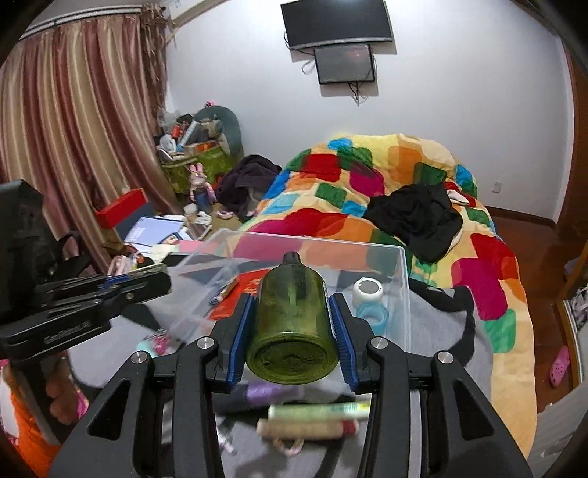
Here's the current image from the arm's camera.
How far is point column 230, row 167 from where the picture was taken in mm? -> about 1816 mm
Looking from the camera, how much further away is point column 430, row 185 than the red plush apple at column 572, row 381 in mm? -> red plush apple not visible
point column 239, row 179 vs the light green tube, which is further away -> point column 239, row 179
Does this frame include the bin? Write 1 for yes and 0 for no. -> 1
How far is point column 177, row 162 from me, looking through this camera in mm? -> about 1654 mm
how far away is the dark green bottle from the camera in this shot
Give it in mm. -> about 86 mm
